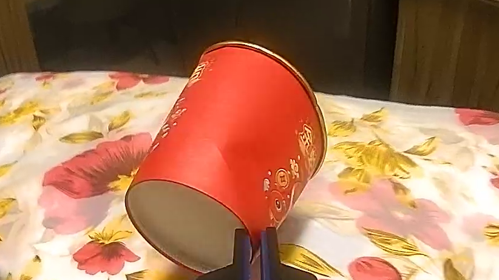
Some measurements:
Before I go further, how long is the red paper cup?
9.8 centimetres
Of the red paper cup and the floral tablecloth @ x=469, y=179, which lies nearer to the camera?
the red paper cup
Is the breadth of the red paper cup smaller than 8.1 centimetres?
yes
